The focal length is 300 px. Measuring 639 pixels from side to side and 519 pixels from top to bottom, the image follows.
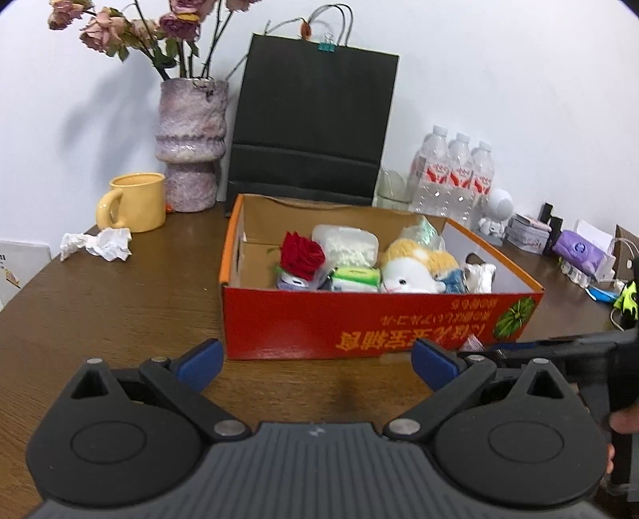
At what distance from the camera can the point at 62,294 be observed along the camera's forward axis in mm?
241

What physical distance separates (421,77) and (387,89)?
176 millimetres

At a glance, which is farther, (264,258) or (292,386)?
(264,258)

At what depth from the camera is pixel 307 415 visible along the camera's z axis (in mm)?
189

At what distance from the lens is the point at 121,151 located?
518mm

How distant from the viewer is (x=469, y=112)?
0.549 m

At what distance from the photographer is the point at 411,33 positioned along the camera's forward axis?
45.8 cm

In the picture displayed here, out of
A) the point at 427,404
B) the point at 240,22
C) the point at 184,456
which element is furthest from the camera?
the point at 240,22

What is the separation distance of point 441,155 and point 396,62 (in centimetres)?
22.8

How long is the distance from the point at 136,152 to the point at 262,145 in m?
0.311

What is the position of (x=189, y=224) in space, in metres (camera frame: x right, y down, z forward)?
(-0.209, -0.071, 0.452)

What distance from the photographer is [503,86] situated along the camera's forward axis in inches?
20.24

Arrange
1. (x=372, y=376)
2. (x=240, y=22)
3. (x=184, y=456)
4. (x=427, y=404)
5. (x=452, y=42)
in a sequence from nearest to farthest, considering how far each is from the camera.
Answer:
(x=184, y=456) → (x=427, y=404) → (x=372, y=376) → (x=240, y=22) → (x=452, y=42)

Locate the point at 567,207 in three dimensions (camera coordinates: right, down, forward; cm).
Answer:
(78.5, -18.9, 68.1)

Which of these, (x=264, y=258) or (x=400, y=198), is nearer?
(x=264, y=258)

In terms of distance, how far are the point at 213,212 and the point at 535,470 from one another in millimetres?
554

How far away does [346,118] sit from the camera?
445 mm

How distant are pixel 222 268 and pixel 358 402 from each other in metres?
0.140

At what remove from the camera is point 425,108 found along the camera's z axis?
54.5 cm

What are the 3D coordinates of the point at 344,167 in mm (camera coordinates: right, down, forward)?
(44, -168, 482)

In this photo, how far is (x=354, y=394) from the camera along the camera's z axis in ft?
0.693

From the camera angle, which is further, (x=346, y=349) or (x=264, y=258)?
(x=264, y=258)

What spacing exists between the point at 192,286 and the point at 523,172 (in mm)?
800
